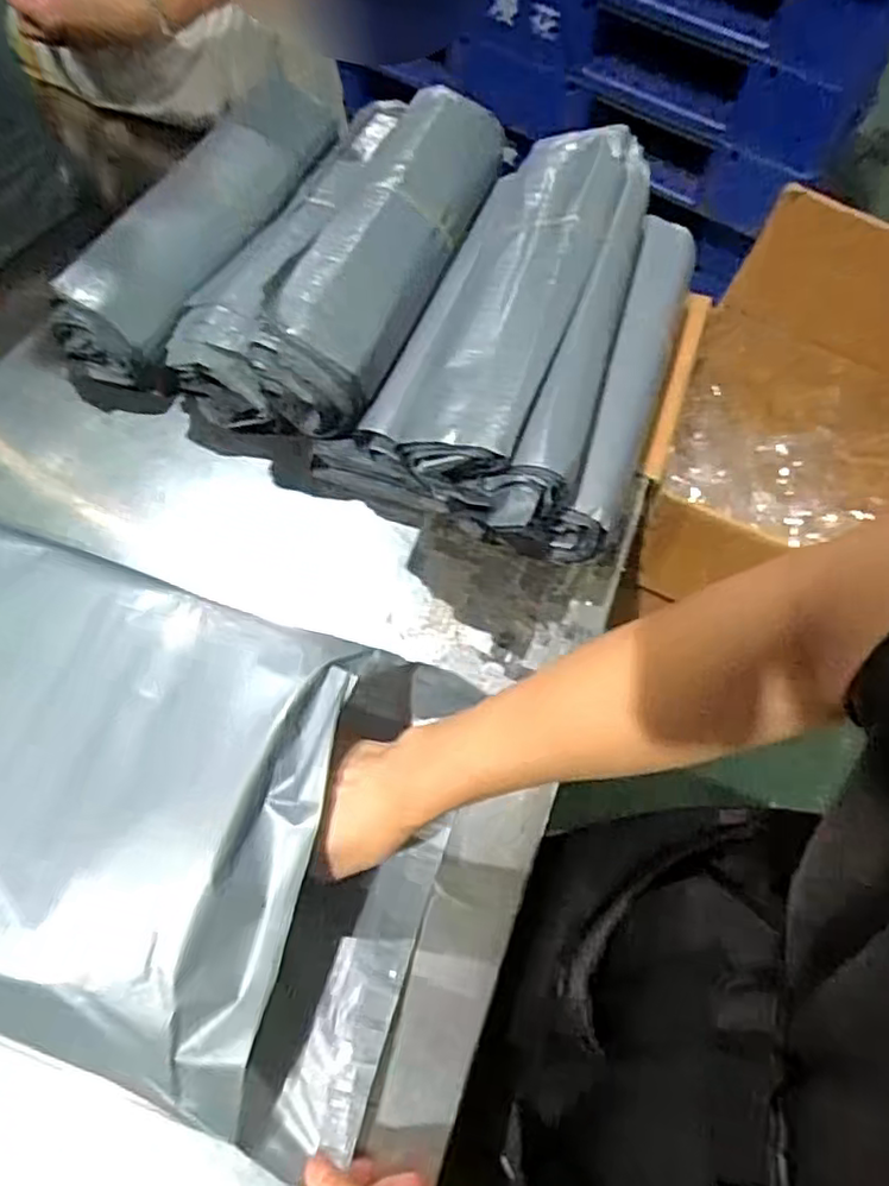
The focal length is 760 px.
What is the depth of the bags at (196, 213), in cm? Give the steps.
Opposite edges: (292, 81), (78, 370)
Physical span ≈ 32.8 cm
Span in pixels = sqrt((292 - 78)^2 + (370 - 81)^2) = 360 px
Depth = focal length * physical span / span in pixels = 760 * 32.8 / 360 = 69.2 cm
